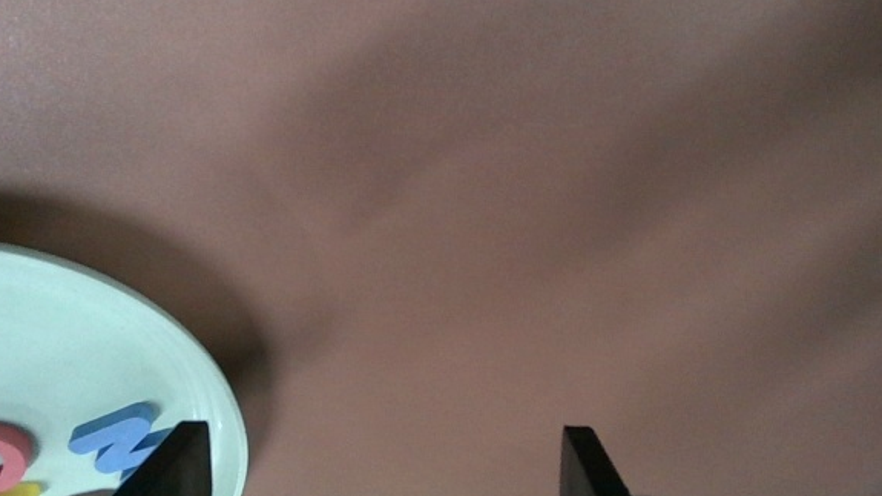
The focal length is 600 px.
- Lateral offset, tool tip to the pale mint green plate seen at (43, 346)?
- 5.3 in to the left
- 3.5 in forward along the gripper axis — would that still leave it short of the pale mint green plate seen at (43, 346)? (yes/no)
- no
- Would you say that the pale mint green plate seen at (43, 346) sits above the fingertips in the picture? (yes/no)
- yes
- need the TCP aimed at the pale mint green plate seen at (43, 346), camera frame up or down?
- up
